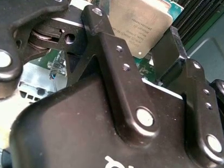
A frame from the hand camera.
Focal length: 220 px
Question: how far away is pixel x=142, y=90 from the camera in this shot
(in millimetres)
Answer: ~81 mm

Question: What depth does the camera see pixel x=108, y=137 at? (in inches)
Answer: ~2.7 in

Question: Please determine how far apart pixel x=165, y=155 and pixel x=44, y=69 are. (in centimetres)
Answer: ~18.7 cm

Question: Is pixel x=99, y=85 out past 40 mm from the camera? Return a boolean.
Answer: true

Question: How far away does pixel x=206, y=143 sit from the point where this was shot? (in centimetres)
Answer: ~7.9 cm

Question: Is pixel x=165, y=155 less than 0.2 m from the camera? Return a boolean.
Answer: true

